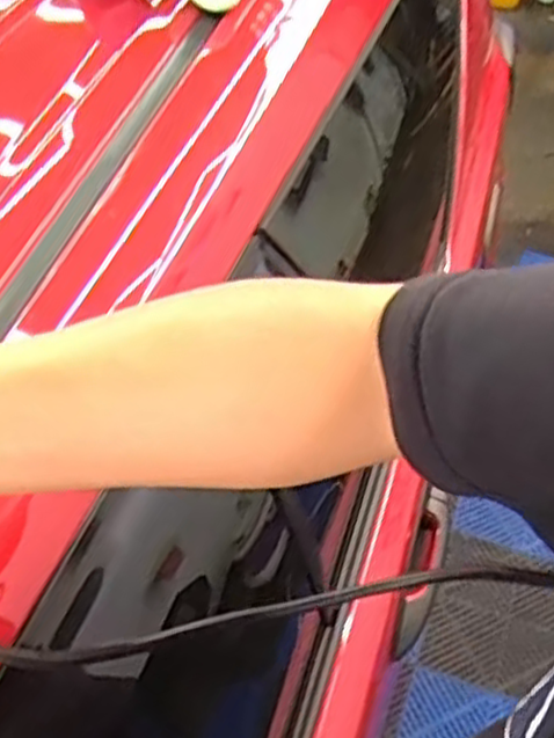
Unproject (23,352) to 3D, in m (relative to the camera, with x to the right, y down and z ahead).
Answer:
(-0.101, -0.007, 0.349)

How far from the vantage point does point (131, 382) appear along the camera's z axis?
35.0cm

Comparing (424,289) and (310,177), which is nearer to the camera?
(424,289)

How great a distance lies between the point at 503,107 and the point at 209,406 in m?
1.58

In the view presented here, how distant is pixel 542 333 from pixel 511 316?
0.066ft

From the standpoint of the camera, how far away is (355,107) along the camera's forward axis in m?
2.67

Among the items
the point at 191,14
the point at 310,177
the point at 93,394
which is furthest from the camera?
the point at 310,177

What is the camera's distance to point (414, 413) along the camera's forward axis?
13.34 inches

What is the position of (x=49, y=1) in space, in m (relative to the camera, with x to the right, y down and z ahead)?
(-0.223, -0.364, 0.843)

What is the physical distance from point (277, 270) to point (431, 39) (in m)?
2.30

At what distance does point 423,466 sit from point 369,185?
98.43 inches

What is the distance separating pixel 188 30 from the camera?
2.710ft

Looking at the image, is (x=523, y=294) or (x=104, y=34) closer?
(x=523, y=294)

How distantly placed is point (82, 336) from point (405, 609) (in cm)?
82.6

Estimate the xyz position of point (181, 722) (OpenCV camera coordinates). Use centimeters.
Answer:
(-12.9, 48.5, 118.8)

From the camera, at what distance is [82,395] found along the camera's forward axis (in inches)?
13.69

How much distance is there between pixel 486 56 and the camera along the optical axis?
1.62m

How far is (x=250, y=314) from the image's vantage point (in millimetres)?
358

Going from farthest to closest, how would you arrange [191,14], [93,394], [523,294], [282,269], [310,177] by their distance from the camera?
[310,177]
[191,14]
[282,269]
[93,394]
[523,294]

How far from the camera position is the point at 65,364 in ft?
1.14

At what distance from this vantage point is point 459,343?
0.32m

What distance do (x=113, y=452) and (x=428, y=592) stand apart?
0.78 m

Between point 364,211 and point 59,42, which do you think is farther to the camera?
point 364,211
